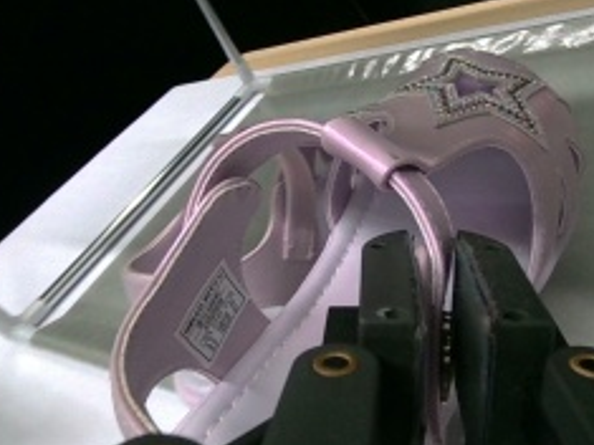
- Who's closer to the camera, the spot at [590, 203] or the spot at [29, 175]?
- The spot at [590, 203].
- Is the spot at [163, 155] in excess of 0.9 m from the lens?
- Nope.
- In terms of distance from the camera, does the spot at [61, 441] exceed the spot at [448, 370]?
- Yep.
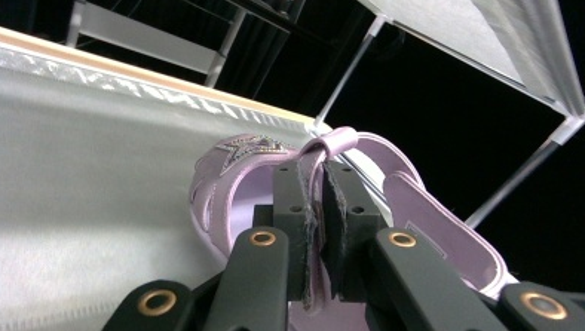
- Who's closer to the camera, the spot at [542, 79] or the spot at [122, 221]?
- The spot at [122, 221].
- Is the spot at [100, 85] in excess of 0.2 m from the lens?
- Yep.
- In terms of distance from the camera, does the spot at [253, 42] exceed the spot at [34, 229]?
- Yep.
